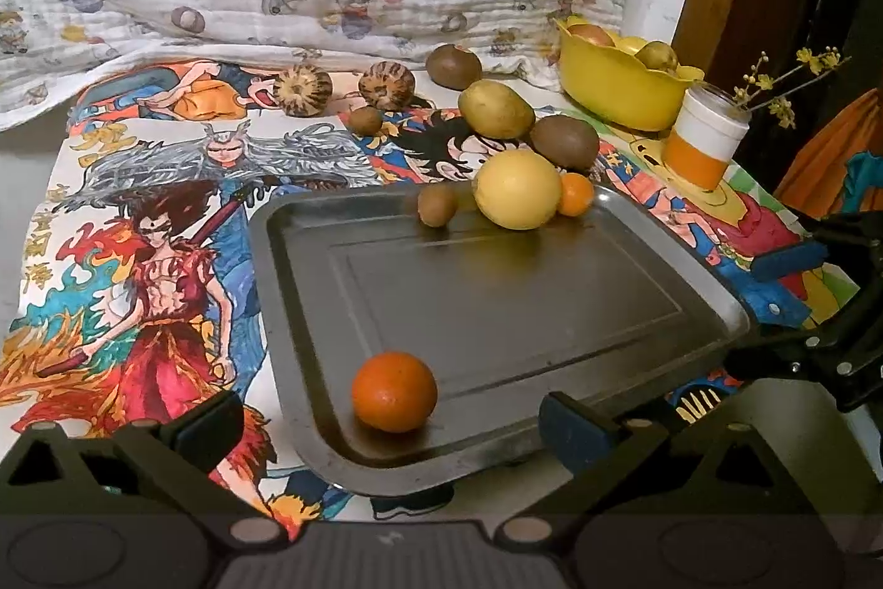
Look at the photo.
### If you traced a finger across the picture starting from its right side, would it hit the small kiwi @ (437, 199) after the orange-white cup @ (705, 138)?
yes

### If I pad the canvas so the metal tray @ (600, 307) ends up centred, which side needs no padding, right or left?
left

